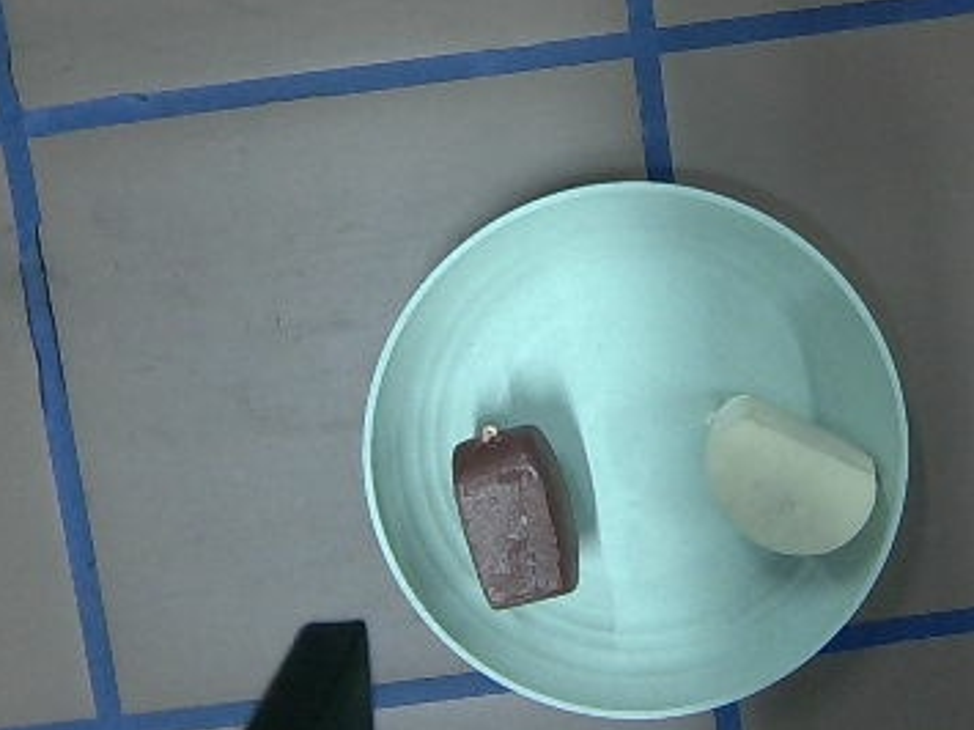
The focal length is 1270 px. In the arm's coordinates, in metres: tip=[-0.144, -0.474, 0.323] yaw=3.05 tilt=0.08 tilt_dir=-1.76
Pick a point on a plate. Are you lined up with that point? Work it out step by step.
Plate: at (615, 297)
Going straight down, the gripper lands at: (686, 321)
Error right in the picture ≈ -0.027 m
Error up in the picture ≈ 0.010 m
Picture right, in the arm's axes = (cos(yaw), sin(yaw)) = (cos(3.05), sin(3.05)) = (-0.996, 0.091)
Picture up, in the arm's axes = (-sin(yaw), cos(yaw)) = (-0.091, -0.996)
Move = error right · picture right + error up · picture up = -0.027 · (-0.996, 0.091) + 0.010 · (-0.091, -0.996) = (0.026, -0.012) m
Goal = tip + move = (-0.144, -0.474) + (0.026, -0.012) = (-0.118, -0.486) m
Length of the move = √(0.026² + (-0.012)²) = 0.029 m
Lined up (within 0.02 m)? 0.029 ≥ 0.02, so no
